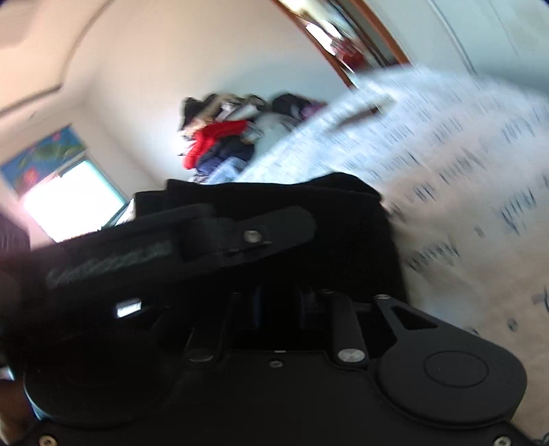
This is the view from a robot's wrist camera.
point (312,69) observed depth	2.2 m
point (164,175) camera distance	3.2 m
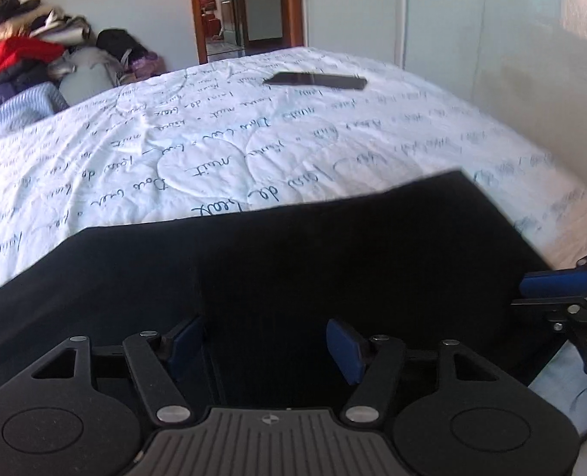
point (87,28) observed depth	1.5 m
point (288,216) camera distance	0.2 m
